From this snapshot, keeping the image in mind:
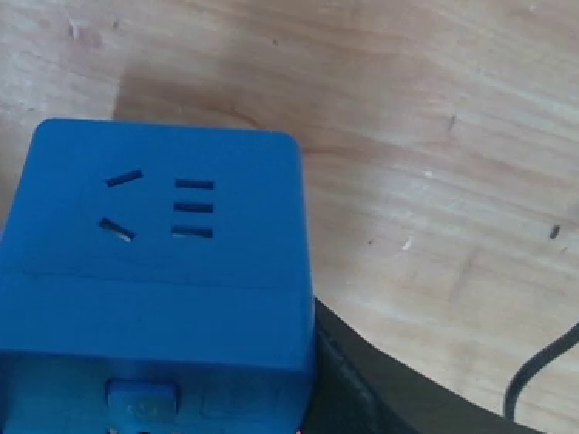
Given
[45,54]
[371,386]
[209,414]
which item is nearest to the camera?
[371,386]

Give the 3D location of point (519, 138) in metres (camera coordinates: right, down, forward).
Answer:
(0.058, -0.020, 0.184)

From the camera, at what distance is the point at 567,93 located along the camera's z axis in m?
0.180

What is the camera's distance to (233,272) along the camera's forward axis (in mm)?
120

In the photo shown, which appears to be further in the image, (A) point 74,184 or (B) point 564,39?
(B) point 564,39

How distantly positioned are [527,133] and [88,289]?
0.406ft

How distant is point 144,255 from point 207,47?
0.072m

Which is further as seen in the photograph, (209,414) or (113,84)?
(113,84)

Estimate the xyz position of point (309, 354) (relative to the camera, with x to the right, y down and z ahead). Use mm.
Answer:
(3, 23, 113)

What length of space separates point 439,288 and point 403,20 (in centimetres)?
7.6

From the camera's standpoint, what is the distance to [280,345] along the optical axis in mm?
112

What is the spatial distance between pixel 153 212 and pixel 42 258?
0.075ft

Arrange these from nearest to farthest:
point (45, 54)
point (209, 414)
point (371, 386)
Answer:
point (371, 386) → point (209, 414) → point (45, 54)

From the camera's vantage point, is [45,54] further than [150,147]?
Yes

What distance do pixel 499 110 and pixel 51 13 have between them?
0.387ft

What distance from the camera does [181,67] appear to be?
171 mm

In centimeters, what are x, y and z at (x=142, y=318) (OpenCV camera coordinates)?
(-2.5, 1.7, 11.0)

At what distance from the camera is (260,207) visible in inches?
5.18

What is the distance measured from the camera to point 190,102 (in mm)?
175

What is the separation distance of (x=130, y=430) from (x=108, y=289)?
2.7 centimetres

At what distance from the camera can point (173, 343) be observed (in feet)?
0.357

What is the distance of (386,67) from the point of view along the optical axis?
0.175 m

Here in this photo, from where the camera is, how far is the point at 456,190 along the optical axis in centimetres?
18.8
